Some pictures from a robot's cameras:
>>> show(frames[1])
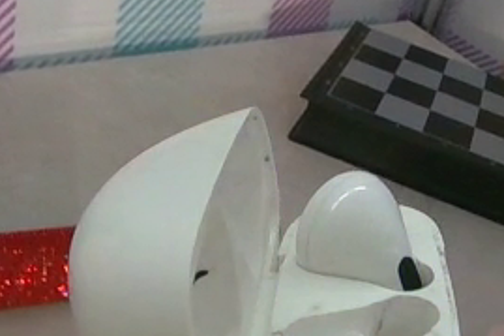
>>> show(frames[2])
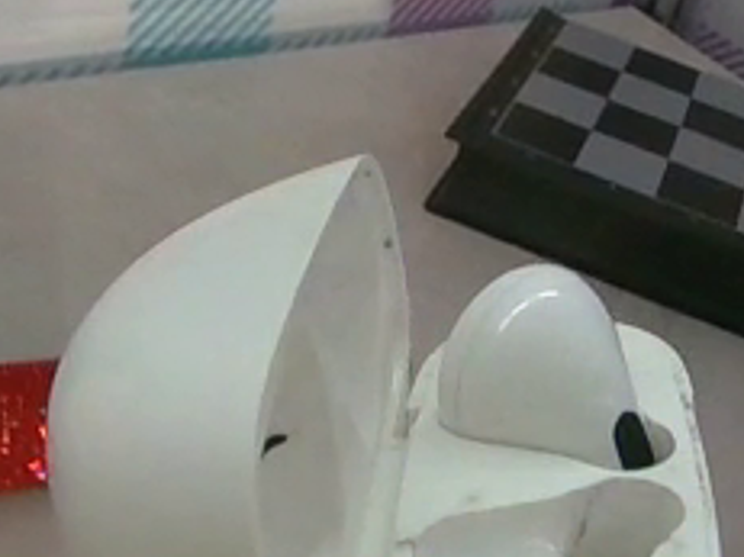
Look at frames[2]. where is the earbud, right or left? Right.
